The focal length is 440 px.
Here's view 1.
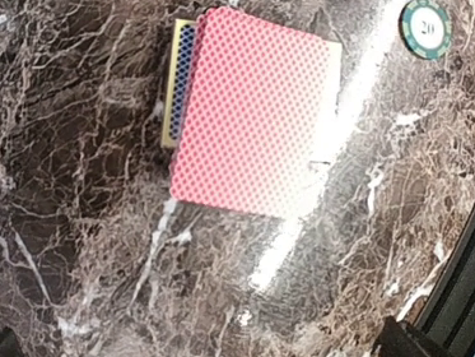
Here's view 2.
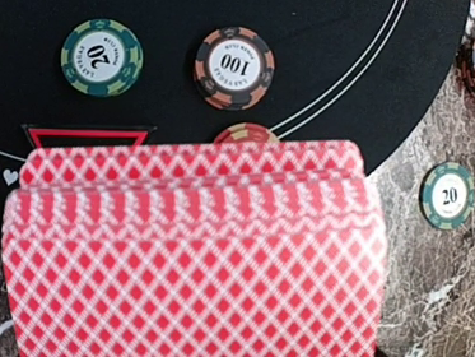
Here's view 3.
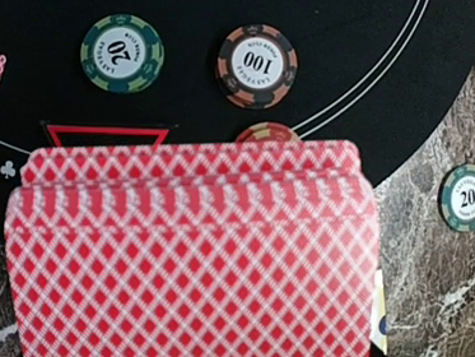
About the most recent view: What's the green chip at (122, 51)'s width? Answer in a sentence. I'd estimate 4.2 cm.
